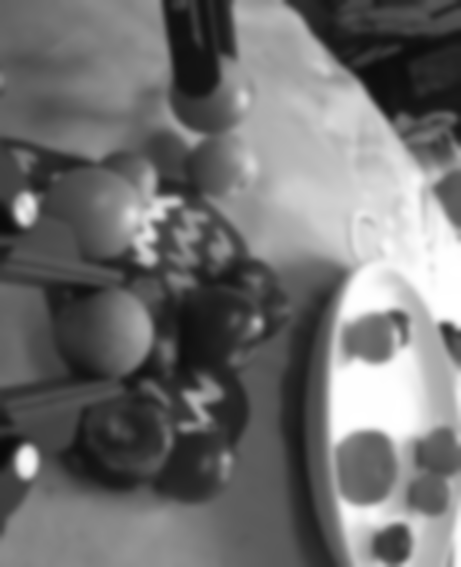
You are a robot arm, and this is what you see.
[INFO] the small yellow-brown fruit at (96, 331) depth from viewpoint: 109 mm.
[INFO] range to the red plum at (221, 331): 181 mm.
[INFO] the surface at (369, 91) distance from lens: 1703 mm.
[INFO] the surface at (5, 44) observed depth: 173 mm.
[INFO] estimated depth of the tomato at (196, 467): 156 mm.
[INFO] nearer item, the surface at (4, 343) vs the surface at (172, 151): The surface at (4, 343).
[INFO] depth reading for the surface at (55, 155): 179 mm.
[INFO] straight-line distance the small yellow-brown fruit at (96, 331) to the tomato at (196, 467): 78 mm.
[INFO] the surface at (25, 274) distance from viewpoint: 85 mm.
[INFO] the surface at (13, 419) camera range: 74 mm.
